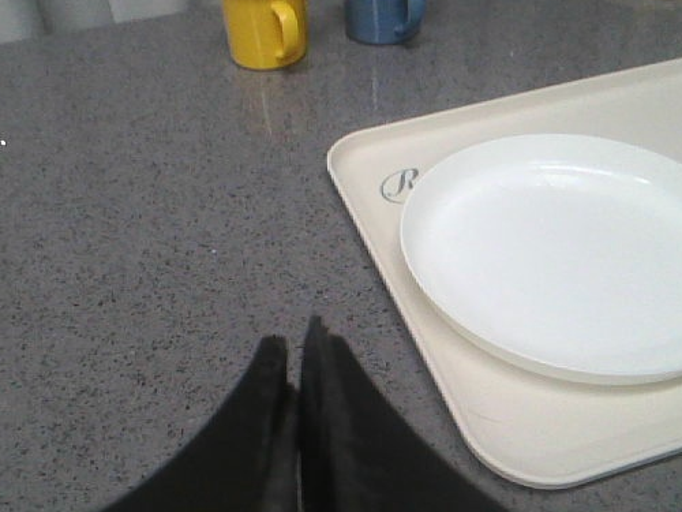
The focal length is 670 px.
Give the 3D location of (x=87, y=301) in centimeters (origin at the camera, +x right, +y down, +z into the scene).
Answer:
(-14.2, 2.5, 37.2)

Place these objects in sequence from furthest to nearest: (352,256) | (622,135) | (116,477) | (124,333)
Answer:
1. (622,135)
2. (352,256)
3. (124,333)
4. (116,477)

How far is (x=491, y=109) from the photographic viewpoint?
1.574ft

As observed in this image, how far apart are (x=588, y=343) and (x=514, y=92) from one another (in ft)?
0.82

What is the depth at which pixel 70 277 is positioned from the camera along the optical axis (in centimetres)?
38.7

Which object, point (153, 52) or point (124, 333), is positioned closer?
point (124, 333)

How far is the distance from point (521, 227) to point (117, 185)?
0.27m

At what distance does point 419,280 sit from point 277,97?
25.1 cm

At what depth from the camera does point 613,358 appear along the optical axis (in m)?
0.32

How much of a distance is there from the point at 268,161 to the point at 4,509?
26.7cm

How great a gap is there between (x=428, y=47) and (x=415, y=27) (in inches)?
0.86

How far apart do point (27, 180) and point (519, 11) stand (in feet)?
1.47

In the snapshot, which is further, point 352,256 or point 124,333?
point 352,256

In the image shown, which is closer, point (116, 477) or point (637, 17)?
point (116, 477)

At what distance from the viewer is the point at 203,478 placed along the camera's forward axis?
0.241ft

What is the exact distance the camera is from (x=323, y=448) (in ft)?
0.29

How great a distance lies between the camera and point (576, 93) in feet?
1.62

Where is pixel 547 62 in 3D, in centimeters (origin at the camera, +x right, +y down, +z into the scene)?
(16.6, -15.6, 54.6)

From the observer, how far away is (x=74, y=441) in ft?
1.01

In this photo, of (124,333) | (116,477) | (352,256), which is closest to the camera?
(116,477)

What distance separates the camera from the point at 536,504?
27.8 cm

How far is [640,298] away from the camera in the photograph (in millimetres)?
349

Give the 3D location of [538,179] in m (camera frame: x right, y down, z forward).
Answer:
(0.122, -0.048, 0.422)
